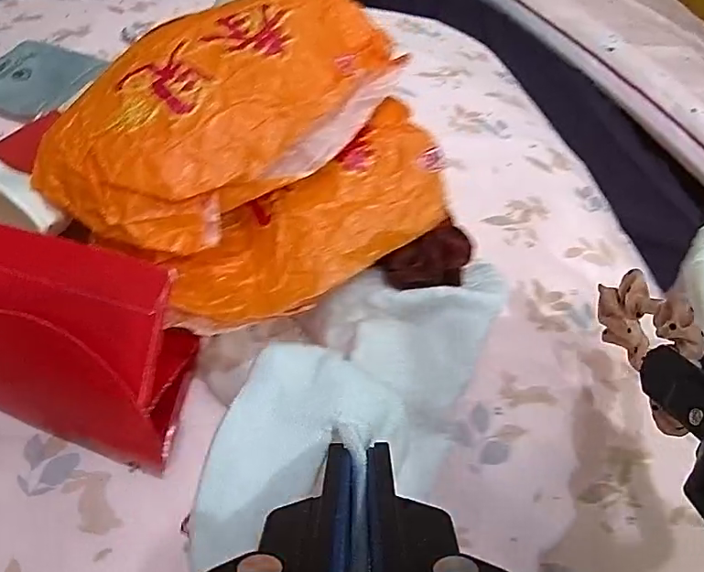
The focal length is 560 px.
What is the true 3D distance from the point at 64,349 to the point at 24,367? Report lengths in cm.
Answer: They're about 2.1 centimeters apart.
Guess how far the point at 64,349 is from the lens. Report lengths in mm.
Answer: It's roughly 150 millimeters from the lens.
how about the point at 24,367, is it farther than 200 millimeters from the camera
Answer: Nope
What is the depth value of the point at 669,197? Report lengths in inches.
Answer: Somewhere near 22.3 inches.
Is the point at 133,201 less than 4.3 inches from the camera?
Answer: Nope
